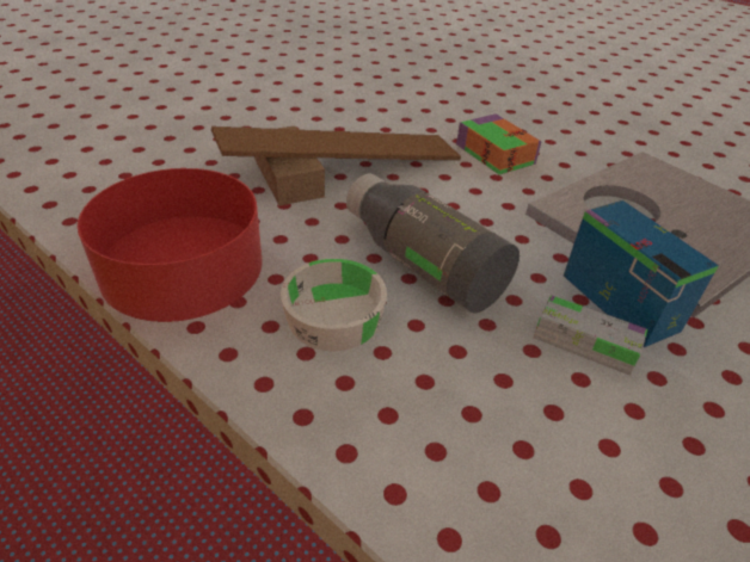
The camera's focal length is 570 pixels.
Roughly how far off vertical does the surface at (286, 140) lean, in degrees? ~79 degrees
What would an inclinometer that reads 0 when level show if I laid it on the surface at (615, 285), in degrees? ~90 degrees
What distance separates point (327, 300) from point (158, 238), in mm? ~126 mm
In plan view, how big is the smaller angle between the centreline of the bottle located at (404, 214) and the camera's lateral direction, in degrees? ~49 degrees
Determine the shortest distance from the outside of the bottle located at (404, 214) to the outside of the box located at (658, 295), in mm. ~40 mm
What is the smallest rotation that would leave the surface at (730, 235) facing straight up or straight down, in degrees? ~0 degrees
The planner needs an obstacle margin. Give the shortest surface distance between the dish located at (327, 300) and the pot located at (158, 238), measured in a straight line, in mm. ~27 mm
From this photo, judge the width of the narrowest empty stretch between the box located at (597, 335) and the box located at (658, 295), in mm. ~5 mm
